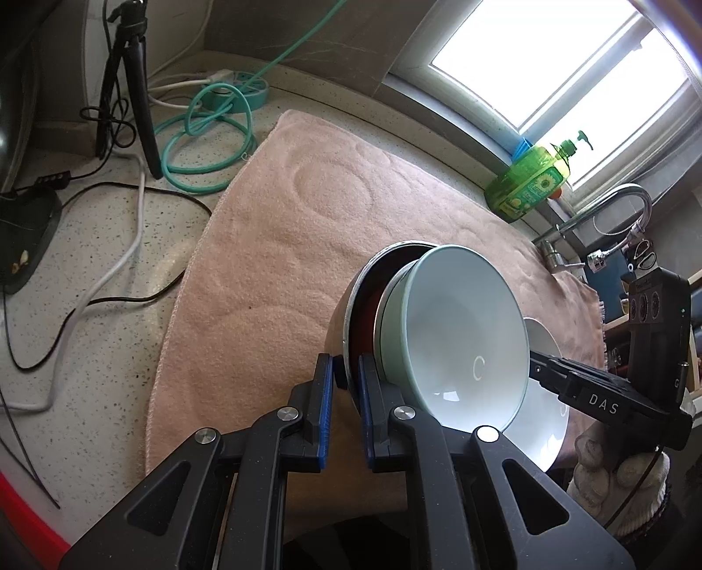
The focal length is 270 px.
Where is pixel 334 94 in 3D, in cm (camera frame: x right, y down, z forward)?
(-2.3, -35.9, 39.7)

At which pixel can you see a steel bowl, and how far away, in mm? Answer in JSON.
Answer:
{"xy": [351, 307], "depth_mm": 126}

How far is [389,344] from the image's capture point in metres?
0.112

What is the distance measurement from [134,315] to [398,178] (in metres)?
0.340

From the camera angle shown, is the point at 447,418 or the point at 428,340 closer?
the point at 447,418

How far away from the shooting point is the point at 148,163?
0.207 m

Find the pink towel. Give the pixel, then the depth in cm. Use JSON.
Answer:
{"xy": [281, 246], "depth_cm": 22.2}

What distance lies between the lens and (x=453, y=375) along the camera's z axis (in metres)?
0.153

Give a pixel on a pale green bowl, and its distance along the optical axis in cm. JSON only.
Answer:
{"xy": [456, 333], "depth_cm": 16.4}

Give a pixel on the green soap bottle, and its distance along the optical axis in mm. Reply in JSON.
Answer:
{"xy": [531, 180], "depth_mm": 400}

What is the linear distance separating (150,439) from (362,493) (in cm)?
16.0

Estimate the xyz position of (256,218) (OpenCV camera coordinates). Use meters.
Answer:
(-0.079, -0.064, 0.221)

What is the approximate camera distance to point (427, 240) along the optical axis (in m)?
0.302

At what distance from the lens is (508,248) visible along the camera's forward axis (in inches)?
15.76

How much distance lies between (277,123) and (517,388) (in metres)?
0.349

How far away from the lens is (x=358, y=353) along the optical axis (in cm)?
12.3

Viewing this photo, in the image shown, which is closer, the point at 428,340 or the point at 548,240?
the point at 428,340

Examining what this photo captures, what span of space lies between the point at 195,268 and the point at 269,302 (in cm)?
6.4

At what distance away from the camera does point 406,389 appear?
0.103 meters

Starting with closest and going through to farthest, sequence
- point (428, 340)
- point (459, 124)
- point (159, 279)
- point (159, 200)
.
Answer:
point (428, 340), point (159, 279), point (159, 200), point (459, 124)

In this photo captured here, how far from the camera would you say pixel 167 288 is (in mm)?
195
